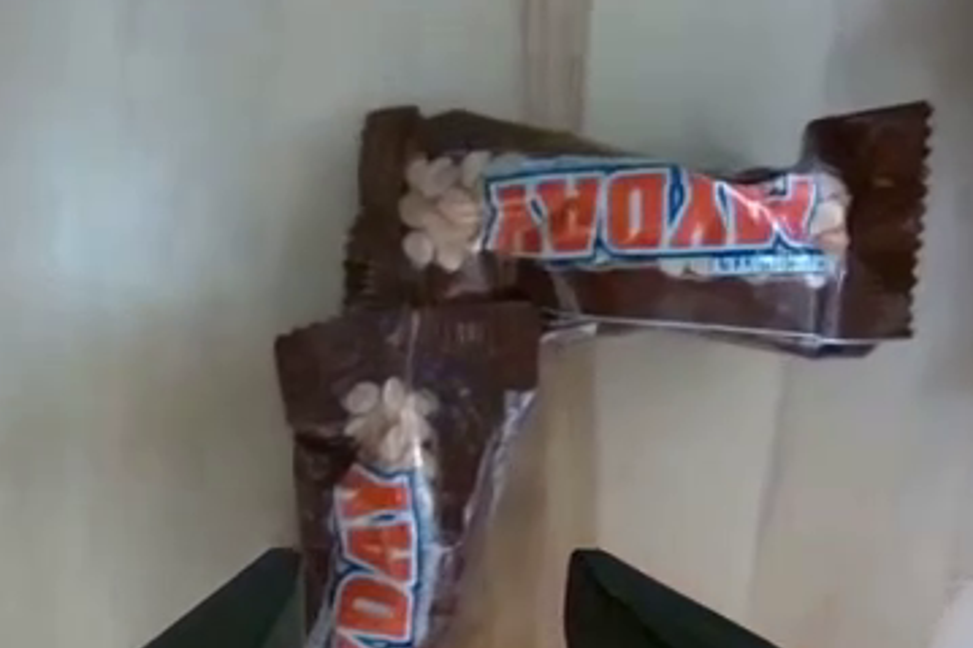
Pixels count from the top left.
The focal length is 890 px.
If the camera were pointing due south, would the dark brown packet located at column 841, row 315 be east or west of the brown Payday bar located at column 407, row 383? Answer: west
If the brown Payday bar is going to bump into the dark brown packet located at column 841, row 315 by moving sideways, it has to move which way in the picture, right or left? Answer: right
